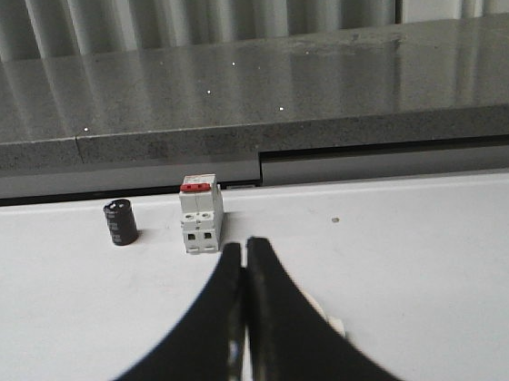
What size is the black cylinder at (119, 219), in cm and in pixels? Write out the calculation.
Real size ≈ 5.2 cm
Endpoints: (115, 200), (126, 244)
Size in pixels = √((126 - 115)² + (244 - 200)²) = 45 px
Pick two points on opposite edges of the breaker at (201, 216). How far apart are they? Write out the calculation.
Real size ≈ 8.3 cm
Endpoints: (199, 175), (204, 251)
Size in pixels = √((204 - 199)² + (251 - 175)²) = 76 px
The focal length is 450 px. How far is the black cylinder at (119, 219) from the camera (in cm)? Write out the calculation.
Distance from the camera = focal length × real size / size in pixels = 450 × 5.2 / 45 = 52.0 cm
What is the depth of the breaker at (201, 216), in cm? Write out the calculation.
Distance from the camera = focal length × real size / size in pixels = 450 × 8.3 / 76 = 49.1 cm
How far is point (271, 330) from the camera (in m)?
0.07
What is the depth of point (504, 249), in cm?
44.1
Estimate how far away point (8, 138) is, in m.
0.59
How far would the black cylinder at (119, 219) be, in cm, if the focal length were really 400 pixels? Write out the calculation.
Distance from the camera = focal length × real size / size in pixels = 400 × 5.2 / 45 = 46.2 cm
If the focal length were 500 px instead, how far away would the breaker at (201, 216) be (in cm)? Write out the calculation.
Distance from the camera = focal length × real size / size in pixels = 500 × 8.3 / 76 = 54.6 cm
